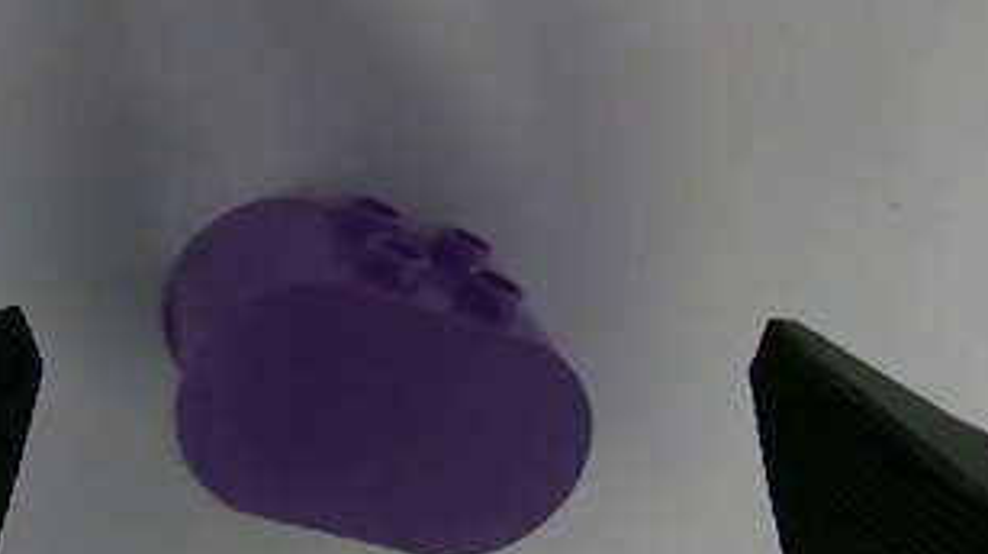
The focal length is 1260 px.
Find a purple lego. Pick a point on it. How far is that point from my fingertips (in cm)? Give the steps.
Where the fingertips would meet: at (389, 335), depth ≈ 14.9 cm
Purple lego: at (374, 394), depth ≈ 18.0 cm
Ahead = object depth - fingertip depth = 18.0 - 14.9 = 3.1 cm
Right of the fingertips ≈ -0.3 cm
Down from the fingertips ≈ 1.2 cm
Total distance = √(ahead² + right² + down²) = √(3.1² + (-0.3)² + 1.2²) = 3.3 cm
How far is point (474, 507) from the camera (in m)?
0.191
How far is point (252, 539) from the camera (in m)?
0.220
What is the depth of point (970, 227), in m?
0.236
